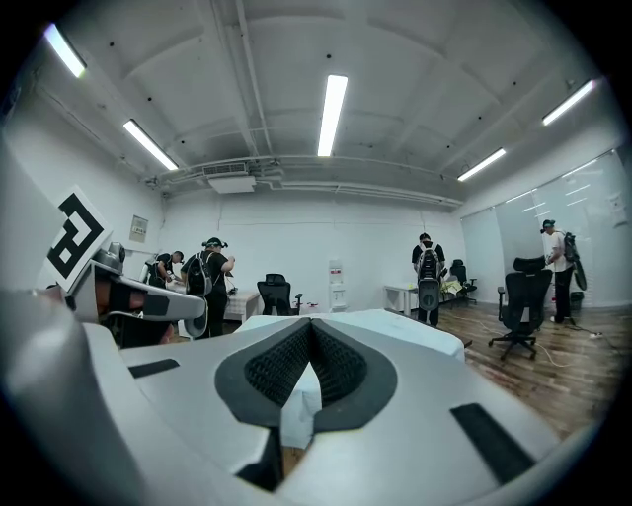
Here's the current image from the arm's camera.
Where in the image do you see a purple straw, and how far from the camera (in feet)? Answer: I can't answer that: there isn't a purple straw in the photo.
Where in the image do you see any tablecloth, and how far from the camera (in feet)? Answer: (x=395, y=332), 2.3 feet
